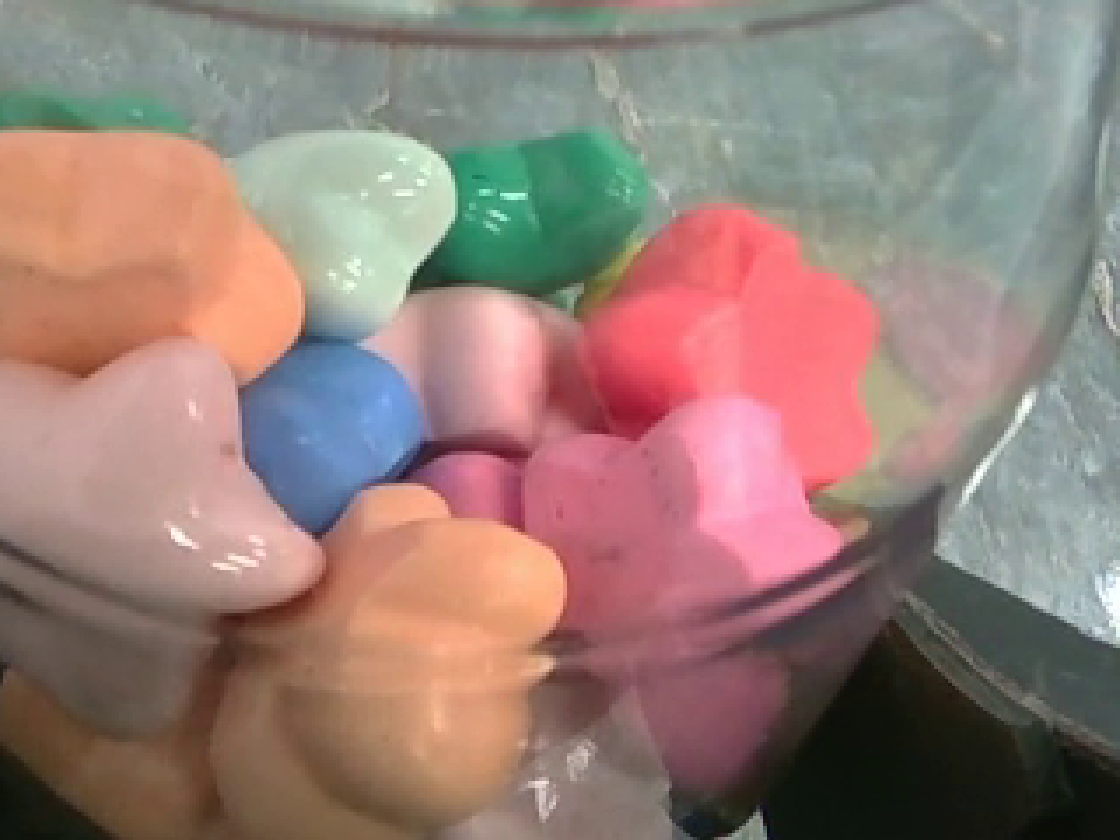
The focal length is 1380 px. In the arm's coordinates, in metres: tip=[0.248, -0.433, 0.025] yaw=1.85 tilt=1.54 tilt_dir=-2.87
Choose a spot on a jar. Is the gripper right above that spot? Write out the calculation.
Jar: pixel (414, 229)
Spot straight below the gripper: (374, 549)
Offset right in the picture ≈ -0.008 m, after correcting for the viewing angle (in raw pixels, the point is right of the landing spot)
Offset up in the picture ≈ -0.017 m, after correcting for the viewing angle (in raw pixels, the point is above the landing spot)
Picture right, in the arm's axes = (cos(yaw), sin(yaw)) = (cos(1.85), sin(1.85)) = (-0.276, 0.961)
Picture up, in the arm's axes = (-sin(yaw), cos(yaw)) = (-0.961, -0.276)
Move = offset right × picture right + offset up × picture up = -0.008 × (-0.276, 0.961) + (-0.017) × (-0.961, -0.276) = (0.019, -0.003) m
Target = tip + move = (0.248, -0.433) + (0.019, -0.003) = (0.267, -0.436) m
Distance to move = √(0.019² + (-0.003)²) = 0.019 m
Lined up (within 0.02 m)? 0.019 < 0.02, so yes
